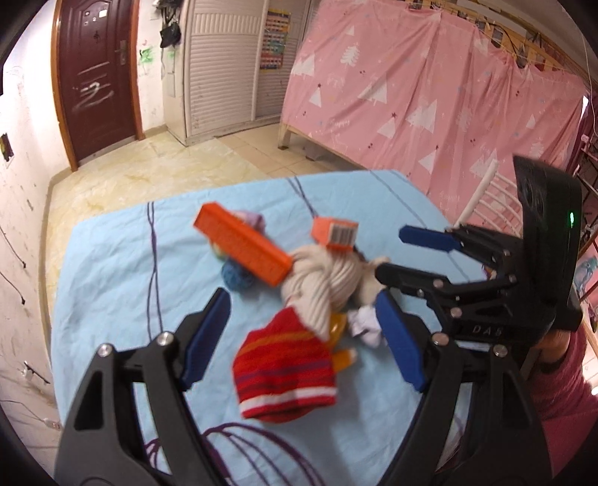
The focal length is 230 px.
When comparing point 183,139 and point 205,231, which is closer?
point 205,231

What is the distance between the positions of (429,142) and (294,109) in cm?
106.2

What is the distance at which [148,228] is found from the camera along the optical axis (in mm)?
228

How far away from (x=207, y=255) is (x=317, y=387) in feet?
0.543

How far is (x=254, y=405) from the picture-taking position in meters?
0.117

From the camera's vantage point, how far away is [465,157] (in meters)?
1.084

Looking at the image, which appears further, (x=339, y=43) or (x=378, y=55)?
(x=339, y=43)

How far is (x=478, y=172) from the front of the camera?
42.78 inches

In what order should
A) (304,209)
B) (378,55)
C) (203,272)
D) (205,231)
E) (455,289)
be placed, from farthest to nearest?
(378,55) → (304,209) → (203,272) → (205,231) → (455,289)

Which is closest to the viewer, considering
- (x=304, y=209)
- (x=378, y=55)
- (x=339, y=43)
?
(x=304, y=209)

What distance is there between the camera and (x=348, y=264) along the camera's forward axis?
0.189 m

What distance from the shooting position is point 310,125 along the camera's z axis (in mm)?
1629

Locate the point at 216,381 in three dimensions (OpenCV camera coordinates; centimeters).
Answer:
(-6.6, 11.2, 14.3)

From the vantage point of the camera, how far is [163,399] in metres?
0.043

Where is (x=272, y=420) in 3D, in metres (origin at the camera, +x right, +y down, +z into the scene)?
(-0.020, 0.123, 0.117)

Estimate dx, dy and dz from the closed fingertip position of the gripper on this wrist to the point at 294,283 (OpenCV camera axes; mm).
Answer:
(-6, 2, 50)

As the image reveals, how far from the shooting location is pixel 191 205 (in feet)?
0.874

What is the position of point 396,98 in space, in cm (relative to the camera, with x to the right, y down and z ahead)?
(59.4, -87.1, 118.3)

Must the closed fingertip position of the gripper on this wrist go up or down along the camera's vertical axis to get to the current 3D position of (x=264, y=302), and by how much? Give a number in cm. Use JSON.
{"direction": "down", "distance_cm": 2.5}

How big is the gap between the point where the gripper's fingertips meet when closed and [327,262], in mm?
64

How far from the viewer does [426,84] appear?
3.380ft

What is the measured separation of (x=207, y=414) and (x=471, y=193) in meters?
1.564

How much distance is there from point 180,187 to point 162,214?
1.385 meters

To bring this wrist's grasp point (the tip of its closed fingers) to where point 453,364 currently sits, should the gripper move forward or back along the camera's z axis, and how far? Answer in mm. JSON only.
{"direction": "back", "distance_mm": 74}

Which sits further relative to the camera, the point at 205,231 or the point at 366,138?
the point at 366,138

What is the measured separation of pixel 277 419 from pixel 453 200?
146.1cm

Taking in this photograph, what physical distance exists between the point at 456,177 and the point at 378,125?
0.605 metres
